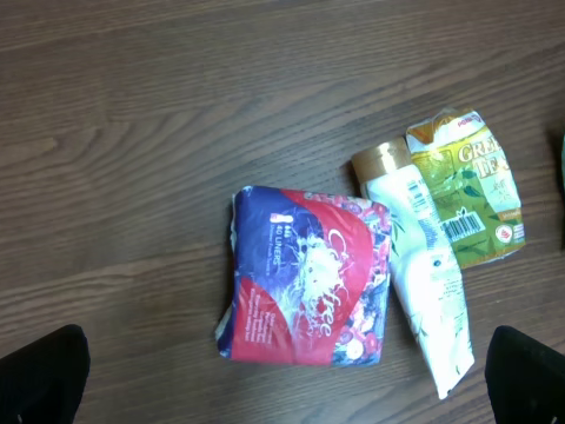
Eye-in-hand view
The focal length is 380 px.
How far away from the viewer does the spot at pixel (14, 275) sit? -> Approximately 32.1 centimeters.
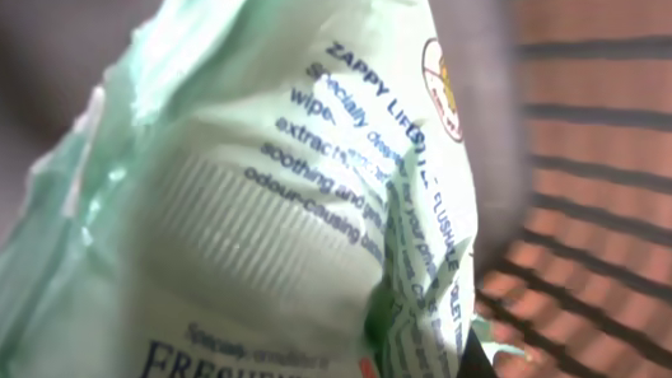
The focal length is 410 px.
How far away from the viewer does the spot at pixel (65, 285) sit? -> Approximately 6.5 centimeters.
